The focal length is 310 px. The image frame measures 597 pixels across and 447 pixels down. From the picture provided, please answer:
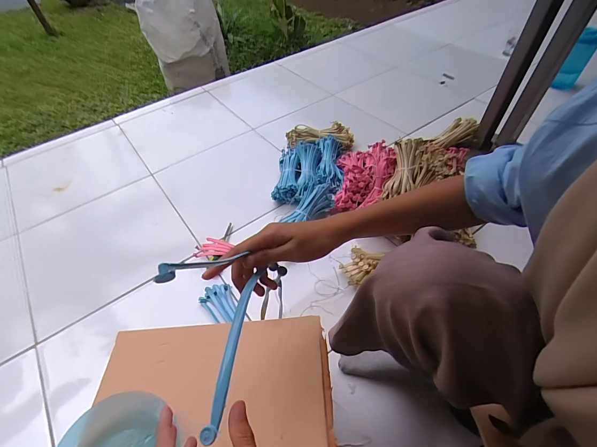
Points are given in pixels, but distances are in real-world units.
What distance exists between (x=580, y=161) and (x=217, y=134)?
1352 mm

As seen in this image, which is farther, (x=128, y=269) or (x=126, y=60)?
(x=126, y=60)

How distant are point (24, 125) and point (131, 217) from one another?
853 millimetres

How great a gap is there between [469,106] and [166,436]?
1318 mm

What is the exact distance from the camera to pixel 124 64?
6.773 ft

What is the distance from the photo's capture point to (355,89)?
127.4cm

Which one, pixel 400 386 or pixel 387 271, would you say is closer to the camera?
pixel 387 271

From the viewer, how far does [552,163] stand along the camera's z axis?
0.23 m

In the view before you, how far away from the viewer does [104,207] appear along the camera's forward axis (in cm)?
128.7

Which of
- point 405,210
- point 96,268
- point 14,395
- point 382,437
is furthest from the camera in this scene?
point 96,268

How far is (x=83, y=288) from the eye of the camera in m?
1.42

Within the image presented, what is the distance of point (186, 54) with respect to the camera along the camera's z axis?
4.736 ft

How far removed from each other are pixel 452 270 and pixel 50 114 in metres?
2.14

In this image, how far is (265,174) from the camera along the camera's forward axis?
1188 millimetres

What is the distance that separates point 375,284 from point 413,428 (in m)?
0.38

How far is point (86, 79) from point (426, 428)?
7.796 feet

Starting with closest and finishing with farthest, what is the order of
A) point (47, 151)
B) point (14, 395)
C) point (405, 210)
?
1. point (405, 210)
2. point (14, 395)
3. point (47, 151)

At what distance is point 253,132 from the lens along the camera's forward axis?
1107mm

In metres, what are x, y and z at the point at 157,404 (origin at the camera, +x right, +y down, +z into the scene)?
(-0.164, 0.210, 0.364)

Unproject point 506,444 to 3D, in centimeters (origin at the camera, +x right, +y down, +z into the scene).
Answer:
(27.8, 29.5, 41.7)

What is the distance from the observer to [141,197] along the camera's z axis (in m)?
1.28

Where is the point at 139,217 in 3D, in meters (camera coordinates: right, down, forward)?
(-0.701, -0.027, 1.384)
